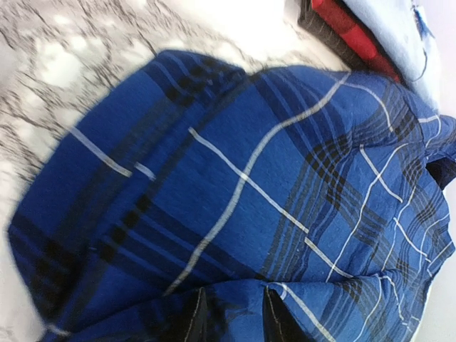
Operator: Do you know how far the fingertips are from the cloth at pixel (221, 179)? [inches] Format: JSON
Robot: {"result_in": 2.5}
